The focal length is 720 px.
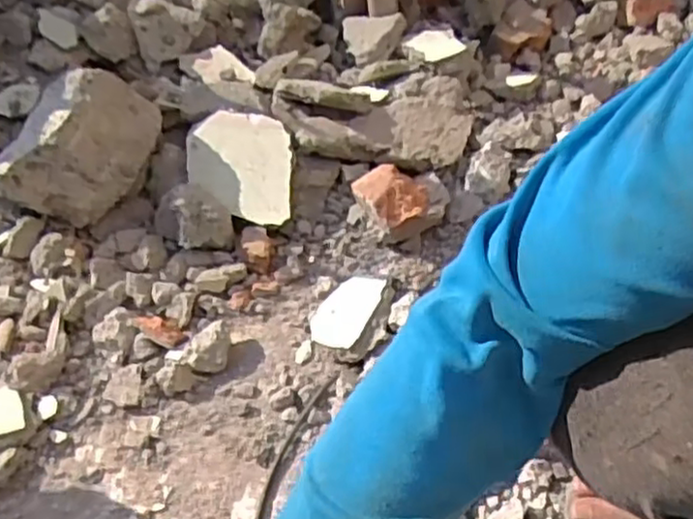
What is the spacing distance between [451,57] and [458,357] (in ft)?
2.364

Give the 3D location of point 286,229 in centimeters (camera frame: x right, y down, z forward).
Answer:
(-7.2, -3.6, 88.3)

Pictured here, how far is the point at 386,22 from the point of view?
1.015 meters

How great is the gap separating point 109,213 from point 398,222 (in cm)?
36.0

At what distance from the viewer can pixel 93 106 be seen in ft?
2.800

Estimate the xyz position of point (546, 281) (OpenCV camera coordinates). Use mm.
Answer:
(82, 9, 288)

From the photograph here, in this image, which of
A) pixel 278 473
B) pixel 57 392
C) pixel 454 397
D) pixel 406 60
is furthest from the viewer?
pixel 406 60

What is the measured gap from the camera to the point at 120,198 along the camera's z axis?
0.898 m

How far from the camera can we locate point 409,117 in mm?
931

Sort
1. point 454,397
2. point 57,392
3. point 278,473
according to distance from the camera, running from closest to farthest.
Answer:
point 454,397
point 278,473
point 57,392

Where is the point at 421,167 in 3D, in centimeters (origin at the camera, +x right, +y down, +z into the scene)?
(9.6, -11.7, 90.6)

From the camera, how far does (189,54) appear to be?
1033mm

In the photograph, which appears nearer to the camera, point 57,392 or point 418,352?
point 418,352

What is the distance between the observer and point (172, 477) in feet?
2.397

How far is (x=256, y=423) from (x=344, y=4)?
63.4cm

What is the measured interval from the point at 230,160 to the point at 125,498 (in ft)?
1.334

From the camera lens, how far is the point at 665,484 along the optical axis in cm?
27.6

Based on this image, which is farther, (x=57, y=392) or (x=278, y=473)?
(x=57, y=392)

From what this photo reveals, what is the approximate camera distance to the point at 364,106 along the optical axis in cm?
92.5

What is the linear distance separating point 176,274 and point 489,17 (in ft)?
1.860

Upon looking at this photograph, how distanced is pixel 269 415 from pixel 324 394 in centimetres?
6.2

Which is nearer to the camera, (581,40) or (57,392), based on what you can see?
(57,392)

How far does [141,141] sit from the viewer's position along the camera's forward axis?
0.906 metres
